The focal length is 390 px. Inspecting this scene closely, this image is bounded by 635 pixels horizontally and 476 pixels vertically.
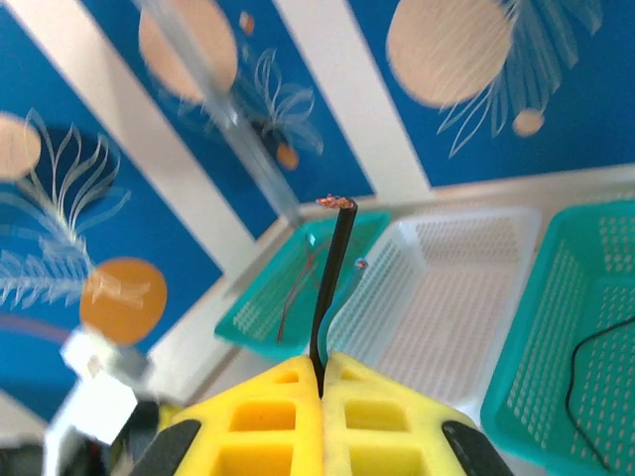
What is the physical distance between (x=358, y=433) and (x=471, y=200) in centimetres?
67.6

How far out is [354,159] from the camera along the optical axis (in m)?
0.772

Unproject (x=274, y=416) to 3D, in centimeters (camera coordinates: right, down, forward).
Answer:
(-0.8, 3.4, 7.3)

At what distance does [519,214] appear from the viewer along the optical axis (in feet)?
1.886

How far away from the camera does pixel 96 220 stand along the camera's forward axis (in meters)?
0.714

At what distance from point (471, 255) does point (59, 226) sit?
28.18 inches

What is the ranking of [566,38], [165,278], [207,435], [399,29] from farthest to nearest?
[165,278] → [399,29] → [566,38] → [207,435]

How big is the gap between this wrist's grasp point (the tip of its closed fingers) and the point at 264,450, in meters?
0.036

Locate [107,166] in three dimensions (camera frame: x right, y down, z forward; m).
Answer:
(-0.391, -0.135, 0.729)

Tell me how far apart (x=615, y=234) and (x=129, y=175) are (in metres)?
0.799

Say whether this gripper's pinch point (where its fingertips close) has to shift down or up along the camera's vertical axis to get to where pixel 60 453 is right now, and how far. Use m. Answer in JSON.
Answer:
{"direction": "down", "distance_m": 0.094}

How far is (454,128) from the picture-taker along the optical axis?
605 mm

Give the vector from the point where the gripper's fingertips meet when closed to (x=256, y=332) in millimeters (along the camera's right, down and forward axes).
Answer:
(-123, 161, 708)

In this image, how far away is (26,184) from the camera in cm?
64.5

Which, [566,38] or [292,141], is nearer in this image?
[566,38]

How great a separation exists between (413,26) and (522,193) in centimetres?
30.4

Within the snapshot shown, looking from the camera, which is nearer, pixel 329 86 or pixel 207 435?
pixel 207 435

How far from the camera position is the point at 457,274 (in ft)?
2.220

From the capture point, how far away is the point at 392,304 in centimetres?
67.4

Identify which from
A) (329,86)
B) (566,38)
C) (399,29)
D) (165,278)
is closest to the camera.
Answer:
(566,38)

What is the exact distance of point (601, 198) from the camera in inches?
21.43

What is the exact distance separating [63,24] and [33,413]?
0.671 meters

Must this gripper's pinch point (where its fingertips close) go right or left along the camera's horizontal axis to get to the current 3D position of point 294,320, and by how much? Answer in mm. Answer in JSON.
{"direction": "left", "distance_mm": 46}

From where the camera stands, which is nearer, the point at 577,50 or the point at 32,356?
the point at 577,50

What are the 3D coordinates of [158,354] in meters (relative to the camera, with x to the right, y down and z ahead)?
(-0.317, 0.235, 0.783)

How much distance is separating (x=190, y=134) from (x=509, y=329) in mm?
714

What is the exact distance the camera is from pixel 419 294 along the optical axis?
2.254ft
